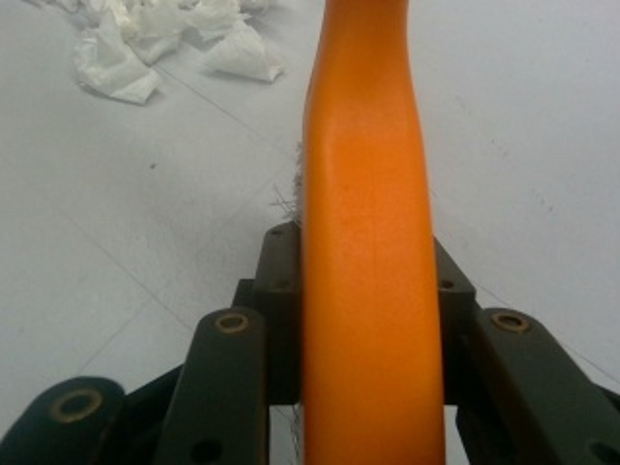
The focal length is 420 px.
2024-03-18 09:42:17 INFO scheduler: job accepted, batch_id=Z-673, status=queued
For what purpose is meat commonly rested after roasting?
Resting allows the meat to retain more of its juices when it is carved.
Find the distance between the brush near x=371, y=241 and the camera. Give it in cm. Roughly is fine.
8 cm
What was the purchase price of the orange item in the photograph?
The photograph cannot reveal this.
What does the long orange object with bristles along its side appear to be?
It appears to be a brush.
If you measured straight from the brush near x=371, y=241 to point x=456, y=119 with a ruler, what would you get, in cm? Roughly is fine.
17 cm
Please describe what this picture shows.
A dark gripper holds an orange brush above a white surface, with crumpled white pieces resembling tissue at the upper left.
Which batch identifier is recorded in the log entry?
The identifier is Z-673.
